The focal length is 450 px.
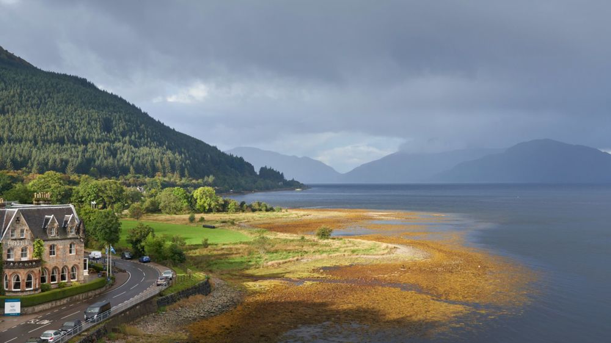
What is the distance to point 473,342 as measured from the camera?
4809 cm

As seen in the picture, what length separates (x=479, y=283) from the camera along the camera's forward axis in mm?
72062

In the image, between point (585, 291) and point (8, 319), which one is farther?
point (585, 291)

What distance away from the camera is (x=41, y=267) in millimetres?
55438

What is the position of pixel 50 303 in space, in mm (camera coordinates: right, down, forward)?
(-29886, 15498, 52188)

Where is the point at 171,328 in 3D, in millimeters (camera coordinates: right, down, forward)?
(-15472, 18234, 51625)

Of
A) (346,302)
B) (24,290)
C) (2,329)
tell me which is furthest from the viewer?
(346,302)

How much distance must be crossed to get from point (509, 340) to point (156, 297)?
137 feet

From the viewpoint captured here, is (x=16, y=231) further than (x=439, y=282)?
No

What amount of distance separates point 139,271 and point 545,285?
2580 inches

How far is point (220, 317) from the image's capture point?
186 feet

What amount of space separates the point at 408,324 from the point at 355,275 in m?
25.8

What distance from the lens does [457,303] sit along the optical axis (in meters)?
61.5

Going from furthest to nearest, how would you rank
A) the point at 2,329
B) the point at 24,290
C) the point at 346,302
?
the point at 346,302
the point at 24,290
the point at 2,329

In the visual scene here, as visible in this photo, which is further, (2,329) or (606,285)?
(606,285)

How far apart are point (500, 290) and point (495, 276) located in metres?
9.49

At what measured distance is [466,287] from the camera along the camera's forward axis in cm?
6925

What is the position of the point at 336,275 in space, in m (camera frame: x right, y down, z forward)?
(5.57, 18.45, 78.88)

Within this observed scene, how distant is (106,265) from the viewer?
7444cm

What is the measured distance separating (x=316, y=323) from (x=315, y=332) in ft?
9.77

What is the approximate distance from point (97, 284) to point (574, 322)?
60794 mm

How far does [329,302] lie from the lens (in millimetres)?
62594

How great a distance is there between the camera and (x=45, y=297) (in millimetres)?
51406
